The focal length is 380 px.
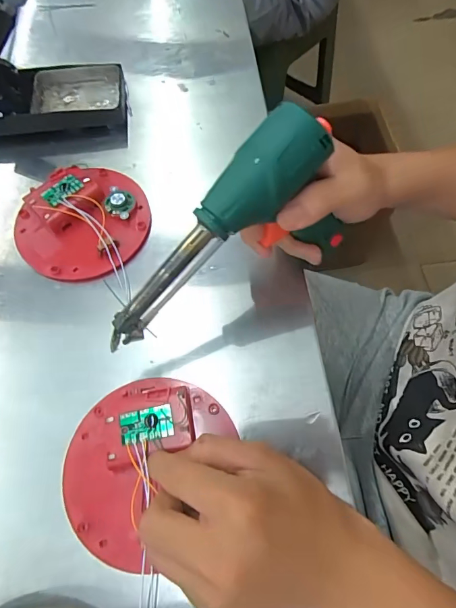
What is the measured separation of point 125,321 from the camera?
0.239m

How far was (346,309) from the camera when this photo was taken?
46.3cm

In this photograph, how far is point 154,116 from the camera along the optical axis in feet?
1.376

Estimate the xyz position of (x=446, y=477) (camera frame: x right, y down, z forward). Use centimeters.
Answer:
(16.2, 12.9, 28.4)

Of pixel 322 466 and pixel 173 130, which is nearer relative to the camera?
pixel 173 130

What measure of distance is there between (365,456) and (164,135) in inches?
15.63

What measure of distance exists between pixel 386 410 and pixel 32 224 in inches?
15.00

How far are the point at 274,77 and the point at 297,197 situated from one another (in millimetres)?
982

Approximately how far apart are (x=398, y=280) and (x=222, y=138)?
101.6 centimetres

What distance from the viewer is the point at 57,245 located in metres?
0.349

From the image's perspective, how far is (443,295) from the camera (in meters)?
0.418

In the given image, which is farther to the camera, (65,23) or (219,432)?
(65,23)

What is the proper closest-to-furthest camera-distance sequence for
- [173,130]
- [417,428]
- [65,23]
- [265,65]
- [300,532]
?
[300,532] → [417,428] → [173,130] → [65,23] → [265,65]

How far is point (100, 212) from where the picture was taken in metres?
0.352

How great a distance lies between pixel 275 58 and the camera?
0.962 meters

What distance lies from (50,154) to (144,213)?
166 mm

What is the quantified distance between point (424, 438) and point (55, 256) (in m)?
0.355

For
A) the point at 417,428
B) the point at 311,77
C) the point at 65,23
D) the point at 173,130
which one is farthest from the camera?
the point at 311,77

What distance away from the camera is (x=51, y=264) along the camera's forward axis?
1.116 feet

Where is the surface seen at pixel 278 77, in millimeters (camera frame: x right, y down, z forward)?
(139, -626, 1058)

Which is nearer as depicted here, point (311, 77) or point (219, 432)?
point (219, 432)

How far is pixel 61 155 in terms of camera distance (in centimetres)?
44.0

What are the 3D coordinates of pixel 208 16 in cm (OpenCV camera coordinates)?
(-2.7, -40.3, 53.8)
